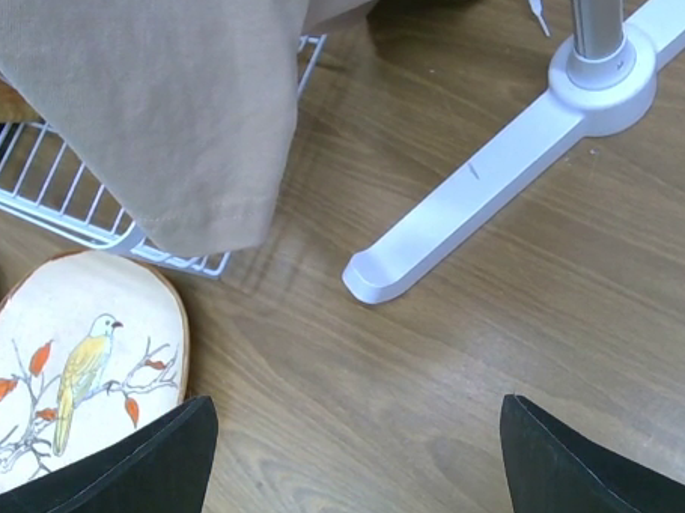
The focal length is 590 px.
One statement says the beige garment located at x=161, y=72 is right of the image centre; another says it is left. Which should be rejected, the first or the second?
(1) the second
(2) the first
2

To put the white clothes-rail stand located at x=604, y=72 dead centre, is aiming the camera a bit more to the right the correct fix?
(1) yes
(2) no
1

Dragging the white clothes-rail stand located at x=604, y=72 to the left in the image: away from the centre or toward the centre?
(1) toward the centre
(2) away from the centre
1

